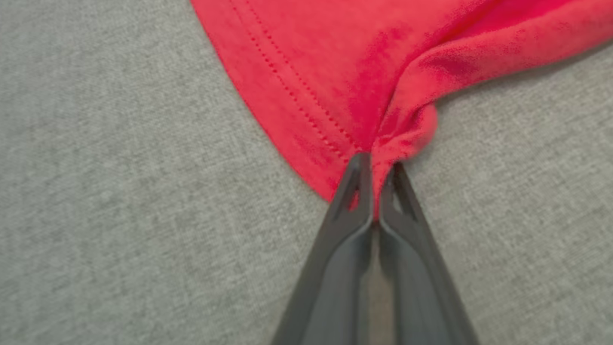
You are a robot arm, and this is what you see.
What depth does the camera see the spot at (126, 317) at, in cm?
Close to 9.3 cm.
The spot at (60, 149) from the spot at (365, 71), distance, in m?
They're about 0.090 m apart.
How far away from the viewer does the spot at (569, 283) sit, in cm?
It's 7.6 cm away.
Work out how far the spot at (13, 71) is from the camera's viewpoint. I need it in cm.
Roughly 13.3 cm.
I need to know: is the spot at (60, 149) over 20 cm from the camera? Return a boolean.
false
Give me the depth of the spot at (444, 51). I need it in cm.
Estimated at 9.6 cm.
